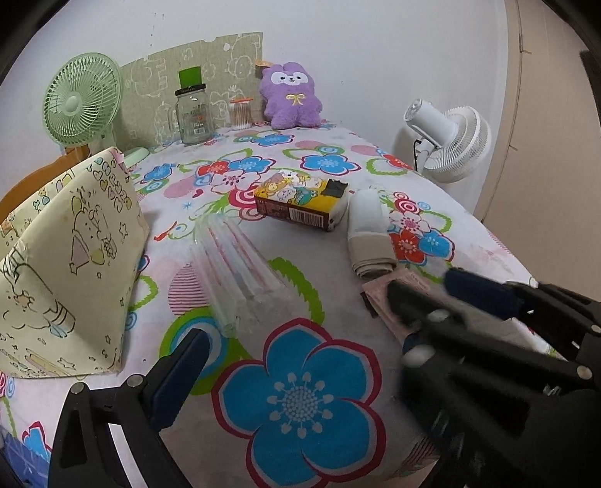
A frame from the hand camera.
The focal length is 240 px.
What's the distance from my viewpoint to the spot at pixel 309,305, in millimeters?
141 mm.
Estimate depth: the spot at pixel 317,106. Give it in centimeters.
50.9 cm.
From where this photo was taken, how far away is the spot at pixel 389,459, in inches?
2.7 in.
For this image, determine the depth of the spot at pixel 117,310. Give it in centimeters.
11.8 cm.
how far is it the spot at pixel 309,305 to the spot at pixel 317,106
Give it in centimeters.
52.6 cm.
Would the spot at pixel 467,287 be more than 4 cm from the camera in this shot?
Yes.
